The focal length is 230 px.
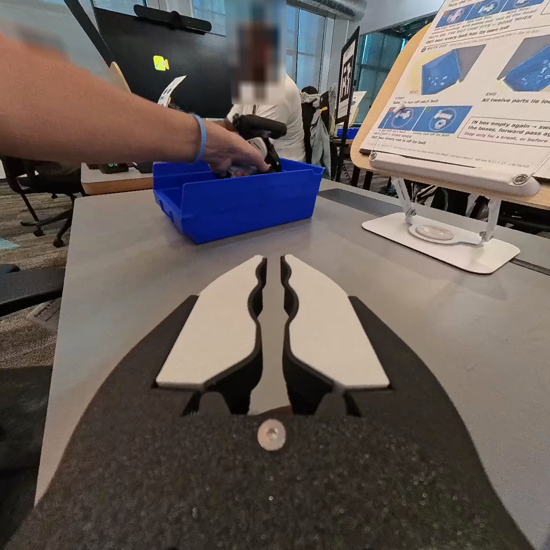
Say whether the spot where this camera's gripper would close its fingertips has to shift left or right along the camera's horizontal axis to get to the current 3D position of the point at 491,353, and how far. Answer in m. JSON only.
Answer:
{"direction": "right", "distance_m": 0.206}

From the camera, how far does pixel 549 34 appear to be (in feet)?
0.87

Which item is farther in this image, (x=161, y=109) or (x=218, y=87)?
(x=218, y=87)

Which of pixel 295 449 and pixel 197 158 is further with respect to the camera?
pixel 197 158

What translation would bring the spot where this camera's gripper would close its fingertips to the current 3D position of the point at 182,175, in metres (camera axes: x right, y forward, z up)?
(-0.202, 0.363, 0.209)

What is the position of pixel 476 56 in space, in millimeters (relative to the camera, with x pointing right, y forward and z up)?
(273, 313, 296)

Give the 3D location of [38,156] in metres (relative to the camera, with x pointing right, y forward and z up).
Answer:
(-0.266, 0.260, 0.134)

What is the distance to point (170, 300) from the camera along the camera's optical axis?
0.27m

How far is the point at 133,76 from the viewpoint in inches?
114.98

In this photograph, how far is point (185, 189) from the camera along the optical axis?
1.087 ft

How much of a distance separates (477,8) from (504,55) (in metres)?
0.10

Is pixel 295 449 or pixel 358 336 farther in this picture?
pixel 358 336

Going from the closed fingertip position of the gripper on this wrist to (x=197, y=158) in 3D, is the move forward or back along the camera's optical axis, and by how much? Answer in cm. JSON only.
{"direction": "forward", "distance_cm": 22.2}

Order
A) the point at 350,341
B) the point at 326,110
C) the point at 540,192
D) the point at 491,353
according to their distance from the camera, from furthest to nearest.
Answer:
the point at 326,110 > the point at 540,192 > the point at 491,353 > the point at 350,341

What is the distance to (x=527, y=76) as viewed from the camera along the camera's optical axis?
10.70 inches

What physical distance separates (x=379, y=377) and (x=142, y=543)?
5.9 cm

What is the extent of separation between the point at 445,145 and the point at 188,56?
4165 mm

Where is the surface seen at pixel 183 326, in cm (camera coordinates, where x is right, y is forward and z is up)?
(-3.2, 8.0, -1.8)

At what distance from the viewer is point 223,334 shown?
0.08 meters

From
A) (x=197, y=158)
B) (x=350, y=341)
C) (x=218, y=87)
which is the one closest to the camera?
(x=350, y=341)

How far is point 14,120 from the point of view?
221 millimetres

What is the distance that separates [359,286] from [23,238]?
9.367 ft

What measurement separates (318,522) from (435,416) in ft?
0.12

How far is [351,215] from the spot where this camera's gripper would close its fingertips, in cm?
44.9

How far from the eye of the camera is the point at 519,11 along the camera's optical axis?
288 mm

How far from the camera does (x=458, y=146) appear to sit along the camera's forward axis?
0.31 metres
